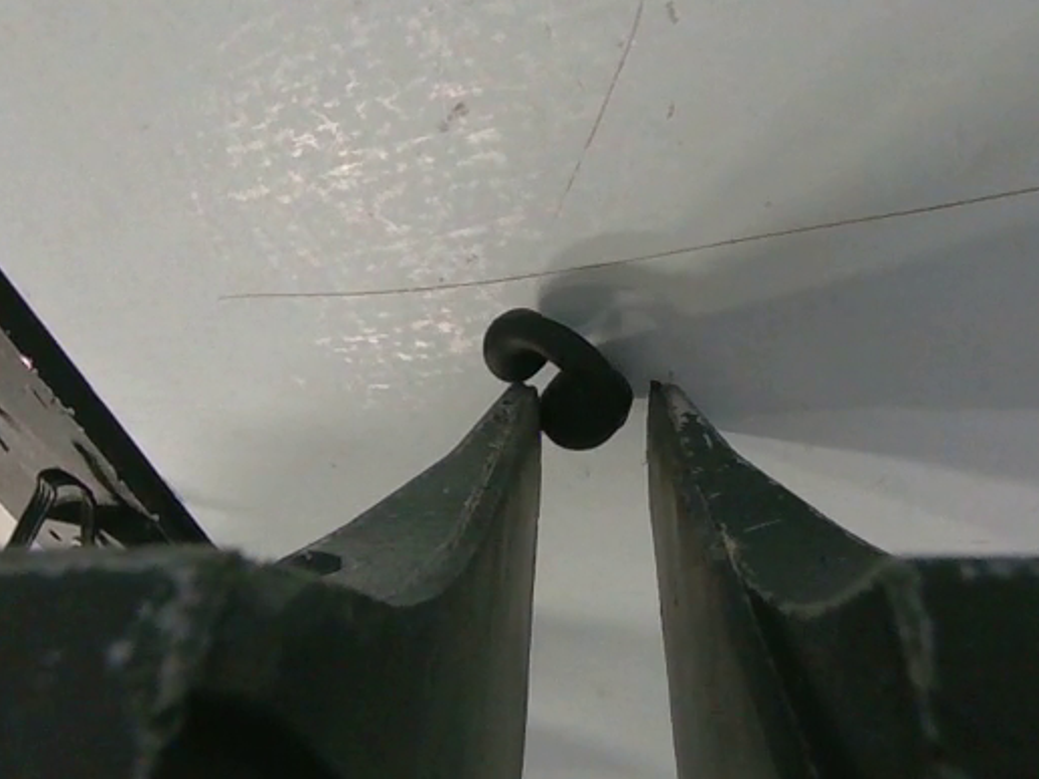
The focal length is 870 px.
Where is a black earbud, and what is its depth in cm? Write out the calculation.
Position in the image: (528, 339)
Edge pixels: (502, 316), (611, 434)
Apparent size = √((611 − 502)² + (434 − 316)²) = 161 px
Real size ≈ 2.8 cm
Depth = focal length × real size ÷ apparent size = 870 × 2.8 ÷ 161 = 15.1 cm
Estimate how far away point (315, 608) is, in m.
0.038
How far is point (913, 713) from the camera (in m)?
0.033
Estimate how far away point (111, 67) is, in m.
0.168
